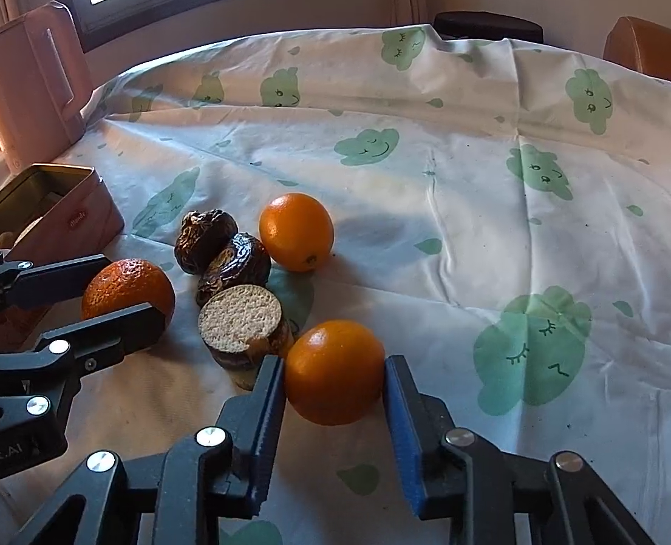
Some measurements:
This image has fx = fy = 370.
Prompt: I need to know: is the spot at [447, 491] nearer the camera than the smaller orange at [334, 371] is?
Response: Yes

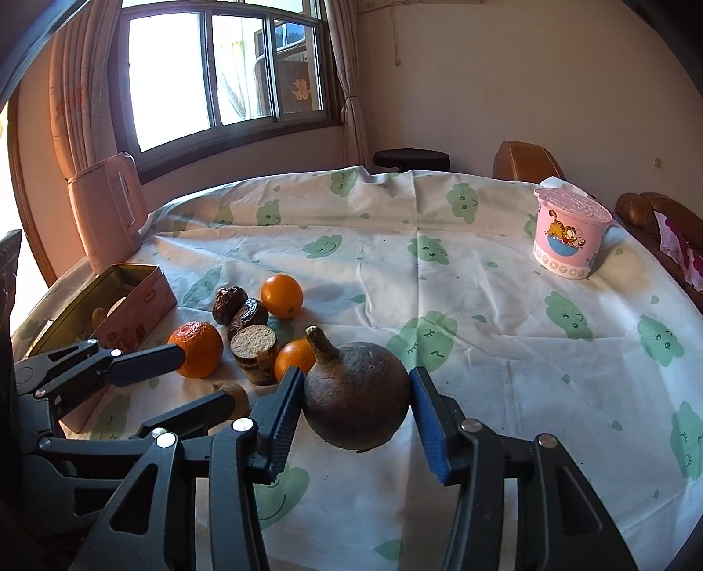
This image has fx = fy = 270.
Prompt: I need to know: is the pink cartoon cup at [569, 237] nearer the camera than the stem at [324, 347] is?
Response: No

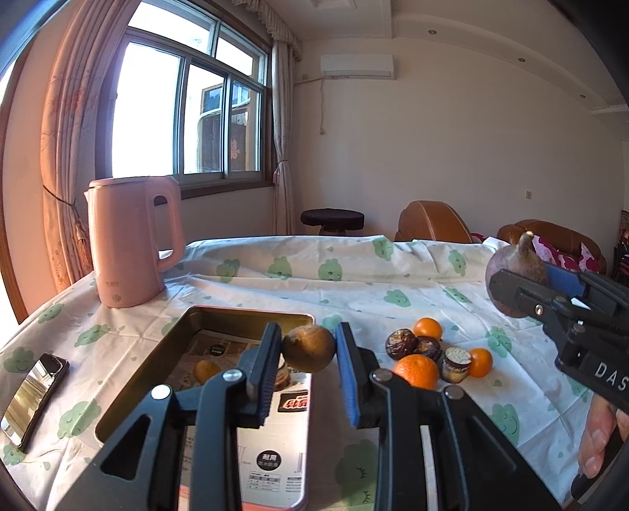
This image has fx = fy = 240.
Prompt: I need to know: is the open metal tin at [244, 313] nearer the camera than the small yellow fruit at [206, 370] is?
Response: No

